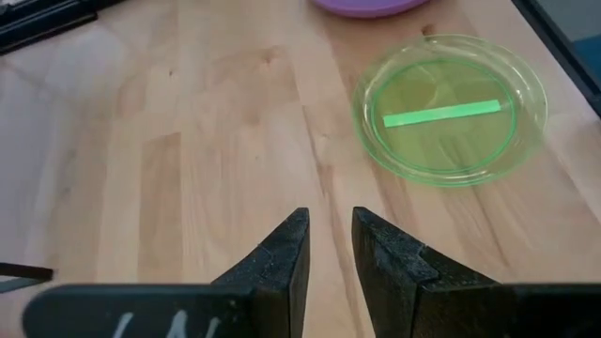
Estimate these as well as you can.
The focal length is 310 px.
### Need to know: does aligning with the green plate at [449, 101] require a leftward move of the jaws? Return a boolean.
false

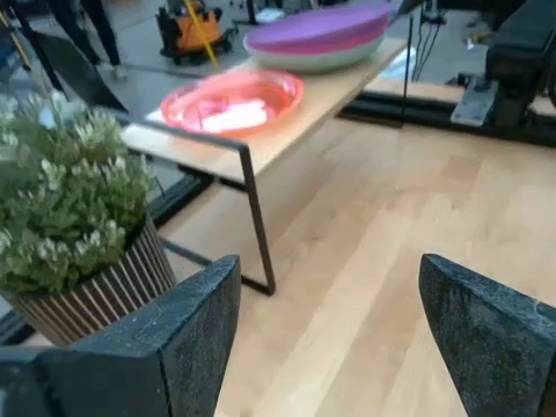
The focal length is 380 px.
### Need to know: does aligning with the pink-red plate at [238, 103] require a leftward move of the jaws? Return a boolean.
true

